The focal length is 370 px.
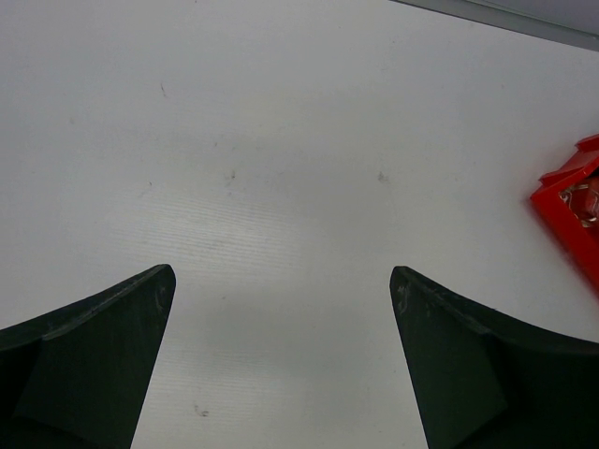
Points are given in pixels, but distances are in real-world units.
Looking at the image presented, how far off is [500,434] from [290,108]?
438mm

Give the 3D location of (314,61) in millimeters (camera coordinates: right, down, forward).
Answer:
(23, -220, 475)

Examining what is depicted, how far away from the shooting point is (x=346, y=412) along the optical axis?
0.44 m

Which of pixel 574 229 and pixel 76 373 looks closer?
pixel 76 373

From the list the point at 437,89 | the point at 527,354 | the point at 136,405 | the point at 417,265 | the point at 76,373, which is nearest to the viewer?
the point at 527,354

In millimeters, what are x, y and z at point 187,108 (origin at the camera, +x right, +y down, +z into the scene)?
(-130, -147, 439)

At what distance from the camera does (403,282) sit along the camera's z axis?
13.3cm

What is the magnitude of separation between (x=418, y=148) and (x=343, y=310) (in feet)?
0.78

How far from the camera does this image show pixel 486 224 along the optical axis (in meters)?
0.50

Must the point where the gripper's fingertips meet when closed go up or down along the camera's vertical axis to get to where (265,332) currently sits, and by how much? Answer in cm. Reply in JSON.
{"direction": "down", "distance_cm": 10.3}

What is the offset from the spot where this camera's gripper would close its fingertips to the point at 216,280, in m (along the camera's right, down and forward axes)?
(-0.087, 0.041, 0.276)

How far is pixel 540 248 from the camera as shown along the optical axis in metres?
0.51

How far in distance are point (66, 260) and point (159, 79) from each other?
0.23m

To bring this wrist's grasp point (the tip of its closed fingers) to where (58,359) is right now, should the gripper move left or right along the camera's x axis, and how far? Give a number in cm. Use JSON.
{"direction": "left", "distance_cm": 4.6}

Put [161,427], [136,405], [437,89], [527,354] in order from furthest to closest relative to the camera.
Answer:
1. [437,89]
2. [161,427]
3. [136,405]
4. [527,354]

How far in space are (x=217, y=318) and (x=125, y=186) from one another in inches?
7.26

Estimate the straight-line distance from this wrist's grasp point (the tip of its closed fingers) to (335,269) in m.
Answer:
0.31

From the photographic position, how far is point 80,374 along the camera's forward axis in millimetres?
86

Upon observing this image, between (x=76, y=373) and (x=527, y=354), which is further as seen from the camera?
(x=76, y=373)

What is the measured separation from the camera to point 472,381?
0.08 meters

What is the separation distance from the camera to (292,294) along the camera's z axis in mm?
440

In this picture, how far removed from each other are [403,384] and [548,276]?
26.2cm

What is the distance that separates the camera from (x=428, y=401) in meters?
0.11

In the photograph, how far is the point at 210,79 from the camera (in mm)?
447

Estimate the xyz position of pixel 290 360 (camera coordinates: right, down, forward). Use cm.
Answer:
(-0.6, 15.4, 43.2)

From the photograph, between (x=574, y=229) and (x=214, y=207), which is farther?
(x=574, y=229)

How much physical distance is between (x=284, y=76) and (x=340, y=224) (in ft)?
0.67
